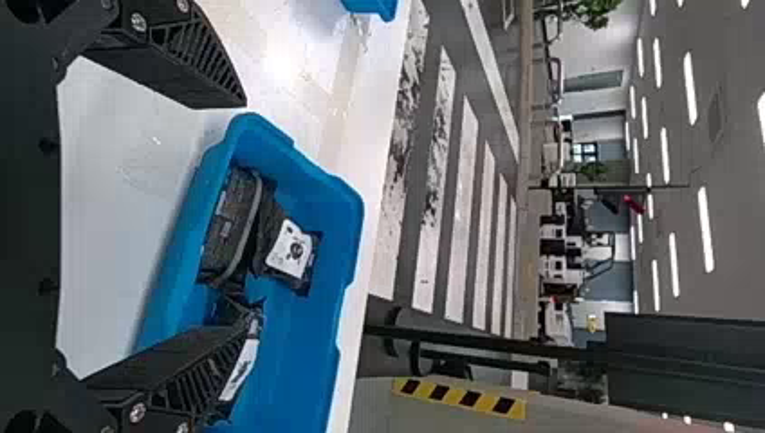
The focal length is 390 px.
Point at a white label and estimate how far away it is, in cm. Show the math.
Pixel: (287, 257)
Endpoints: (282, 272), (300, 232)
Size in the image = √((300 − 282)² + (272 − 232)²) = 44 px
Physical size ≈ 5.1 cm
Depth = focal length × physical size / size in the image = 390 × 5.1 / 44 = 45.2 cm
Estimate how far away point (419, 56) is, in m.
2.96
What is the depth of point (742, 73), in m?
4.42
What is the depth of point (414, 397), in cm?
237.2
